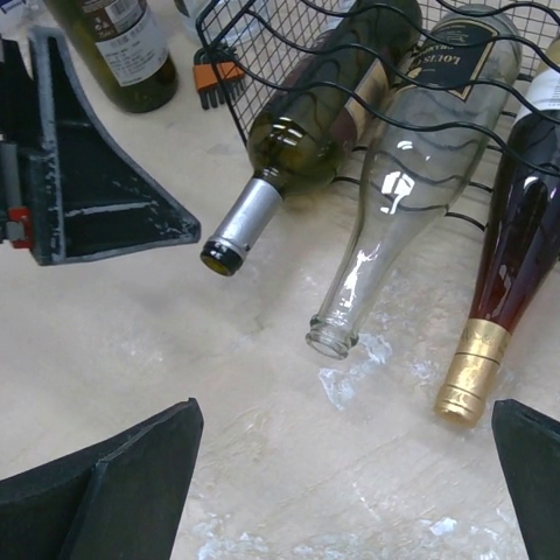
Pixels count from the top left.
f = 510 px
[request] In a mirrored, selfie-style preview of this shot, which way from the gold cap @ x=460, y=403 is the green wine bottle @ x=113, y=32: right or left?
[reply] right
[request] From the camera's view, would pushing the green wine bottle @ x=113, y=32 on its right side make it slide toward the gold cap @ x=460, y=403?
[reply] no
